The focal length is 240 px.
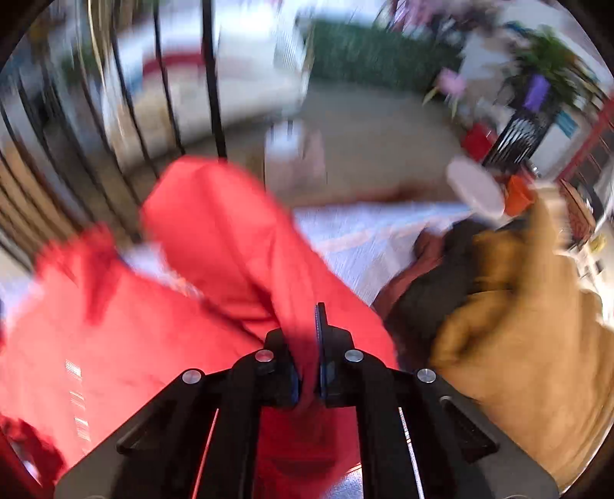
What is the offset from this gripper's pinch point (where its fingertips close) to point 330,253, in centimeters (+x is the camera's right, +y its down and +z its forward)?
(3.7, -3.0, 24.7)

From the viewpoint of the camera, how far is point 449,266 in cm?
24.3

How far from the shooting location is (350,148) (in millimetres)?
1328

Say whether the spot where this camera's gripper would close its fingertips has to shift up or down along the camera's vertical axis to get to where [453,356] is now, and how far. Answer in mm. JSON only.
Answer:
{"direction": "down", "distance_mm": 56}

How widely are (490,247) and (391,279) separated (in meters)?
0.17

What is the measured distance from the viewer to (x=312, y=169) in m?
1.02

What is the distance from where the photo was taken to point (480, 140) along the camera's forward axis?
1.41m

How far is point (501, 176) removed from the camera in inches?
60.21

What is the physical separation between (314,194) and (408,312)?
0.92 meters

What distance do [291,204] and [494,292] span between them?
96.5cm

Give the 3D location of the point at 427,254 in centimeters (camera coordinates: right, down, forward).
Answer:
(18.1, 0.8, 32.5)

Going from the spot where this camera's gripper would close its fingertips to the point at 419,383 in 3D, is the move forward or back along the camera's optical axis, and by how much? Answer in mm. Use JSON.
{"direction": "back", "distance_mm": 69}

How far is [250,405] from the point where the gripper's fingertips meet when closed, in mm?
78

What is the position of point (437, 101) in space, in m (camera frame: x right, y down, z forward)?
(1.561, -1.772, 2.120)

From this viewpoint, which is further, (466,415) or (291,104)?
(291,104)

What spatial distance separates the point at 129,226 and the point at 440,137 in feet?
7.45

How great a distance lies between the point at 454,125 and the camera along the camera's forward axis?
71.91 inches

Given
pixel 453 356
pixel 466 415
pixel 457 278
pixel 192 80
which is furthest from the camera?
pixel 192 80

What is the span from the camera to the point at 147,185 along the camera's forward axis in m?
1.04

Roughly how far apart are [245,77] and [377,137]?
92.6cm

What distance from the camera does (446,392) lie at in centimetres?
5.4

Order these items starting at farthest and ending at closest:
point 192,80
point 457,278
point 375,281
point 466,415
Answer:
point 192,80
point 375,281
point 457,278
point 466,415

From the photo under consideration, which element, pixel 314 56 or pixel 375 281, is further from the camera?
pixel 314 56

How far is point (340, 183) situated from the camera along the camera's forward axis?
1160mm

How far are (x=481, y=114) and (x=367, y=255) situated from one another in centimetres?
194.4

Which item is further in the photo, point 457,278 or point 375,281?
point 375,281

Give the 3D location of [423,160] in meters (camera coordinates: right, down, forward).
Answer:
(0.781, -0.595, 1.384)
